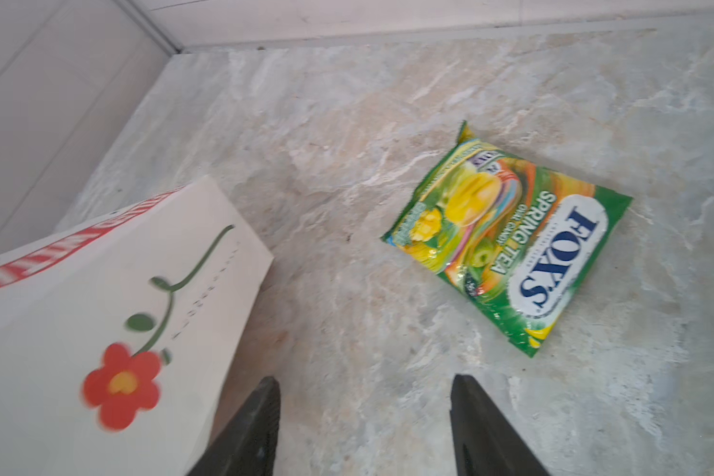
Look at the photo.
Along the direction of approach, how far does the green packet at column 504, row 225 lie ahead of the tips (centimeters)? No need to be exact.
16 cm more.
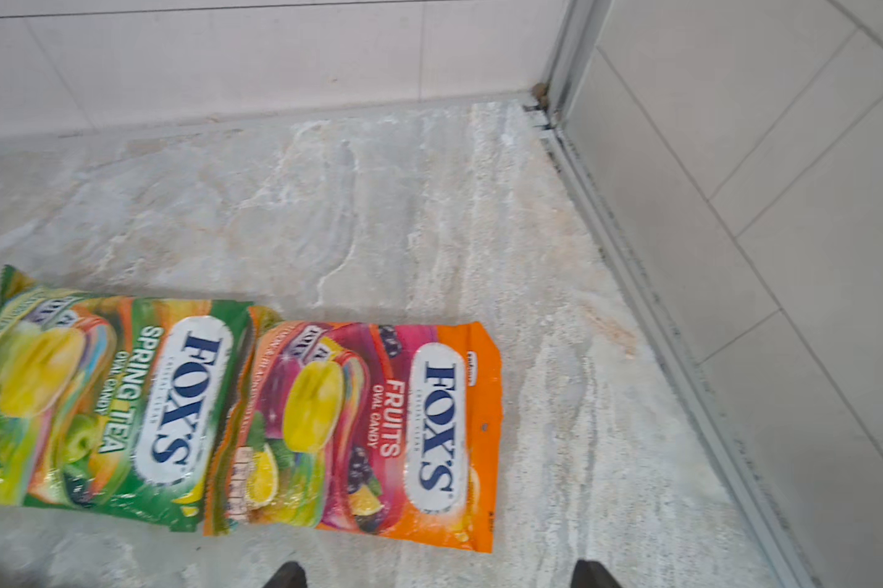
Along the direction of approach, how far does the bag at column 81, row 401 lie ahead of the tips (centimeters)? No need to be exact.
13 cm more.
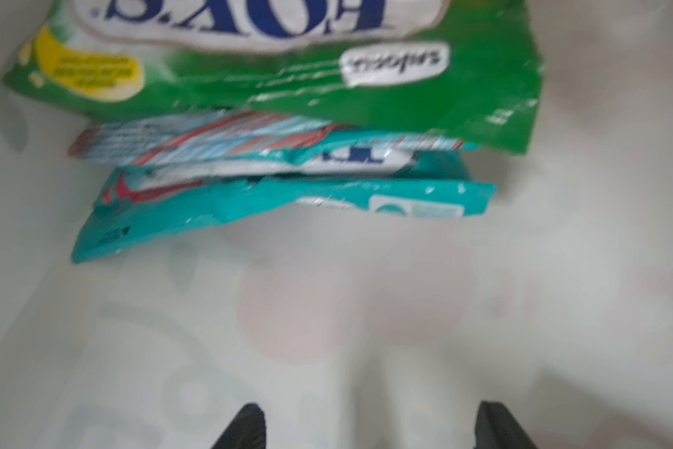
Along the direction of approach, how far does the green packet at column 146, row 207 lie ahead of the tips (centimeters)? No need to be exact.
7 cm more.
